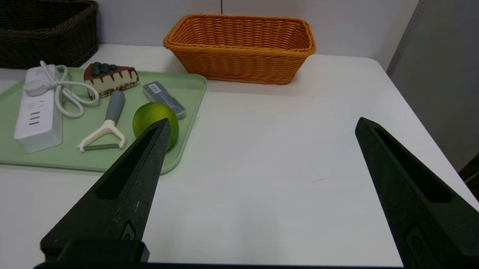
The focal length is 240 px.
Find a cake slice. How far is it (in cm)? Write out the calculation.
Pixel: (110, 77)
Opposite edges: (87, 84), (133, 67)
Size in the image = √((133 − 87)² + (84 − 67)²) = 49 px
Physical size ≈ 8.7 cm
Depth = focal length × physical size / size in the image = 240 × 8.7 / 49 = 42.6 cm
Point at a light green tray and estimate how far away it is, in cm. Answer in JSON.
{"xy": [185, 85], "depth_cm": 50.3}
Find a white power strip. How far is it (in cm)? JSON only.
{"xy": [39, 128], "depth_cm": 35.6}
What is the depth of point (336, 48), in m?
0.613
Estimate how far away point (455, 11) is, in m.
0.574
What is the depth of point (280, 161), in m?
0.359
